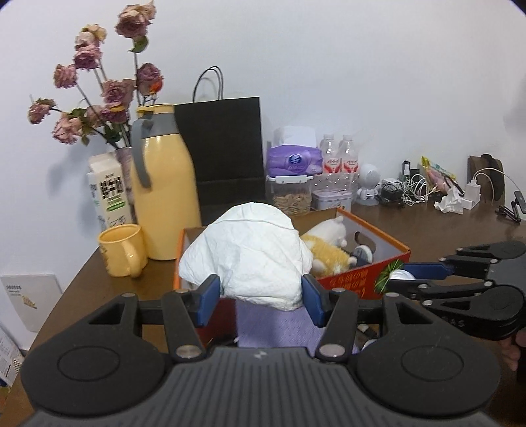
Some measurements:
1. If the purple tissue pack and the yellow mug swapped places, on which side of the yellow mug would the purple tissue pack then be in the image, left or right?
Left.
2. For which would a laser rangefinder at the camera measure a longer light flight time: the yellow mug or the purple tissue pack?
The purple tissue pack.
3. If I push the yellow mug from its right side, will it move toward the centre or away from the centre of the photo?
Away from the centre.
4. If you stuck a marker halfway between the purple tissue pack and the yellow thermos jug, which side of the marker would the purple tissue pack be on, right or left?
Right.
5. Towing the purple tissue pack and the yellow mug away from the lens together, is the yellow mug the trailing one?
Yes.
6. Pushing the milk carton seen at (107,181) rightward: does that bring it nearer the image centre?
Yes.
